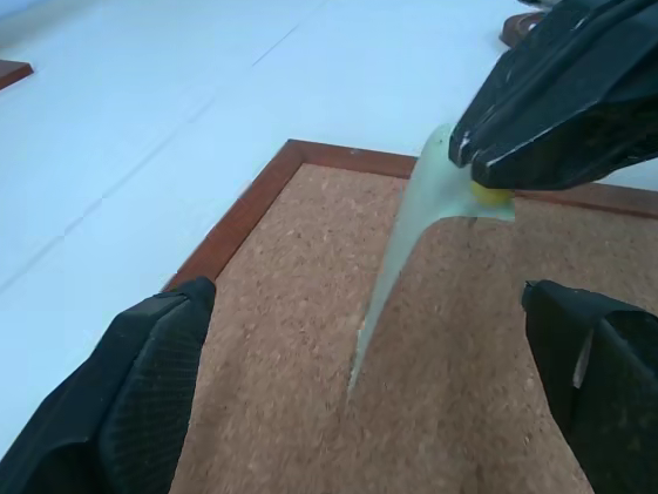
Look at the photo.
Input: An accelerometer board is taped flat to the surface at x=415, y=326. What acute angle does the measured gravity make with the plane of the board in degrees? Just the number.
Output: 90
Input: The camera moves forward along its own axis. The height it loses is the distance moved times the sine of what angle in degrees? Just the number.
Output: 42
